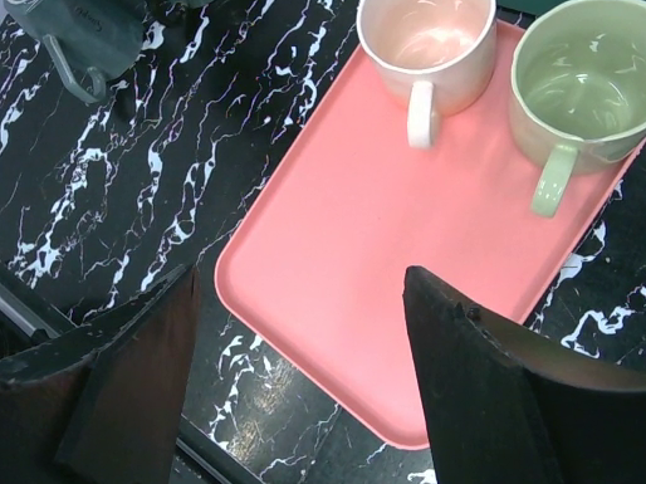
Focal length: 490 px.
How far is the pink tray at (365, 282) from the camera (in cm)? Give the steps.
Actual span: about 22.0 cm
Edge pixels: (302, 132), (541, 295)
Span in the image = sqrt((541 - 302)^2 + (295 - 132)^2) = 289 px
Distance = focal length * actual span / span in the image = 490 * 22.0 / 289 = 37.3 cm
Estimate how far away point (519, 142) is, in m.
0.340
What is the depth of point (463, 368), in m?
0.094
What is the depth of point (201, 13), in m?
0.493
